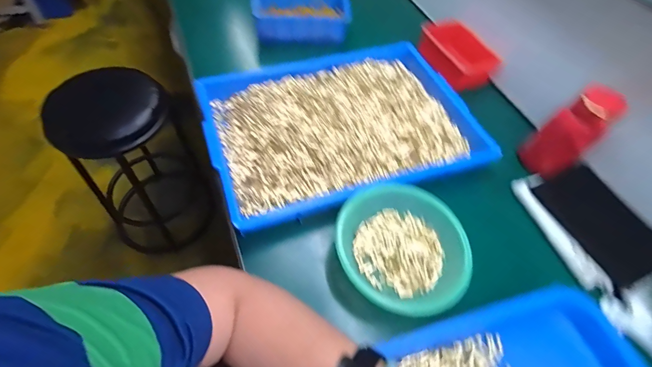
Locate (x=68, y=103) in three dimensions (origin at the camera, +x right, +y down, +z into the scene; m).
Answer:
(-0.653, -0.202, 0.777)

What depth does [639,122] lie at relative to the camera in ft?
3.09

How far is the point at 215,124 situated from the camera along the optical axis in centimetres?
52.5

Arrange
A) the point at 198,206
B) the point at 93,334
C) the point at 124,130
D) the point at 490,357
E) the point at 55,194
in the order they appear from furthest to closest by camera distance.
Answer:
the point at 55,194 → the point at 198,206 → the point at 124,130 → the point at 490,357 → the point at 93,334

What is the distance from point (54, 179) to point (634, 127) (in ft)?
7.17

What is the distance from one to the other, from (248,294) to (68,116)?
30.72 inches

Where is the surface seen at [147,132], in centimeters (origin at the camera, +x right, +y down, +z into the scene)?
(-45.9, -13.0, 80.2)

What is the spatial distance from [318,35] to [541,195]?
536 mm

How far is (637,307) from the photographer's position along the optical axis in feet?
1.43

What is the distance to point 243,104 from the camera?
0.56m

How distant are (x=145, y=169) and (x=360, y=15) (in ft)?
3.41

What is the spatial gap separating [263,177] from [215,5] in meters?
1.37

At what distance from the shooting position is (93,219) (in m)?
1.33

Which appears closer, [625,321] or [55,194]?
[625,321]

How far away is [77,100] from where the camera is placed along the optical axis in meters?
0.79

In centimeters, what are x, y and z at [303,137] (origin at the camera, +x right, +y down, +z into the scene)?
(-3.5, -6.8, 48.3)

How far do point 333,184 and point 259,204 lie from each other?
11.1 centimetres

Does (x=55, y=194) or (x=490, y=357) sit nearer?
(x=490, y=357)

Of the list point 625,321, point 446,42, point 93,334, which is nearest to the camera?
point 93,334

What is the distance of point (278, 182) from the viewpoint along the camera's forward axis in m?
0.47

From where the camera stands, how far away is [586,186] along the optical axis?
0.57 metres

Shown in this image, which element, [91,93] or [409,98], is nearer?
[409,98]

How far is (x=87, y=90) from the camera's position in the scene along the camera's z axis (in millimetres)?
811
